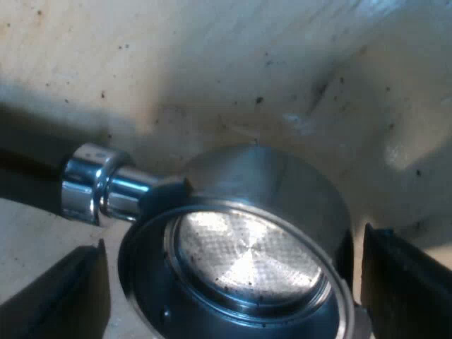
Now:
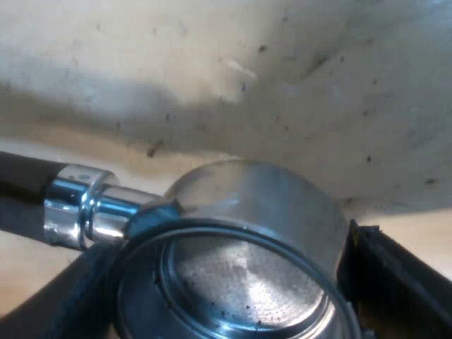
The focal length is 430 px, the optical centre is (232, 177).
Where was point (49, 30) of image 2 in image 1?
hidden
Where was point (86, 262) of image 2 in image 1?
on the gripper
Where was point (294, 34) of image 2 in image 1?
[282, 74]
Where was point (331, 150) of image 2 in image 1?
[371, 177]
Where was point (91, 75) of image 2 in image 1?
hidden
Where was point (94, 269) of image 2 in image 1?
on the gripper
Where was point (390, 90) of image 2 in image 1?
[407, 93]
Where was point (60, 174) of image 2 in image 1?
moved
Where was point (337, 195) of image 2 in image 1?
[400, 224]
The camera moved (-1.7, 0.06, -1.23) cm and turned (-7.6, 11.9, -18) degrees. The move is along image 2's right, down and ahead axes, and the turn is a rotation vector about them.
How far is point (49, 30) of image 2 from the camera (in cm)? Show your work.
In image 1: hidden, so can't triangulate
Depth ≈ 15.2 cm
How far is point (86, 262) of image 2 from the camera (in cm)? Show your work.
In image 1: it moves with the camera, so can't triangulate
Depth ≈ 9.0 cm
